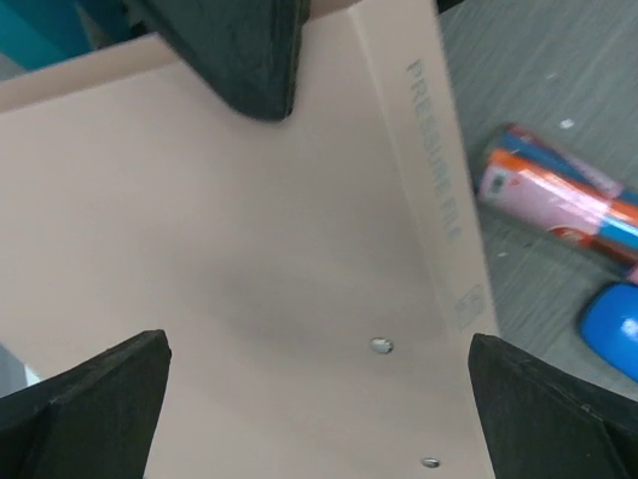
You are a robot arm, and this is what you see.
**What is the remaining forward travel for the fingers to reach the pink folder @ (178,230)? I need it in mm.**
31

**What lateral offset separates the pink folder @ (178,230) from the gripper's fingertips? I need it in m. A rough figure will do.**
left by 0.04

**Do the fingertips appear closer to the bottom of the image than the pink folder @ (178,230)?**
yes

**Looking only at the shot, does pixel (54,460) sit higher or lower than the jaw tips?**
lower

